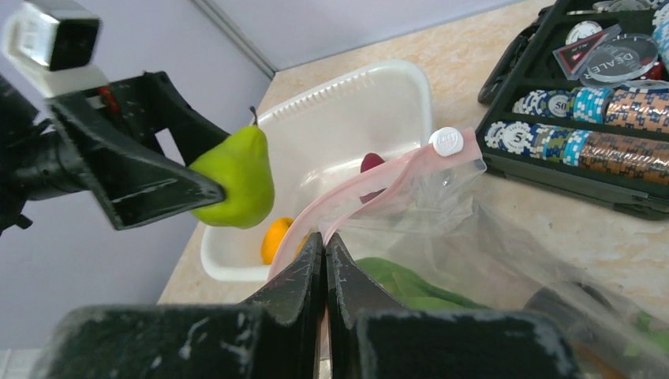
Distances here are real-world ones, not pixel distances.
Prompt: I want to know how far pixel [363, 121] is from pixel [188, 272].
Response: Approx. 509 millimeters

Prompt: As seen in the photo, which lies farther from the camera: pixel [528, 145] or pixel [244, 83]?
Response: Pixel [244, 83]

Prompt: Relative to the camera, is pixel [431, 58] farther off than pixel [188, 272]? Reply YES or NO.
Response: NO

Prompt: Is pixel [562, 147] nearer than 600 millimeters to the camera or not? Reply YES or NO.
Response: YES

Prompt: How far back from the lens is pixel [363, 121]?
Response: Approx. 538 millimeters

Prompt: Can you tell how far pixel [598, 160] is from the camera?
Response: Approx. 321 millimeters

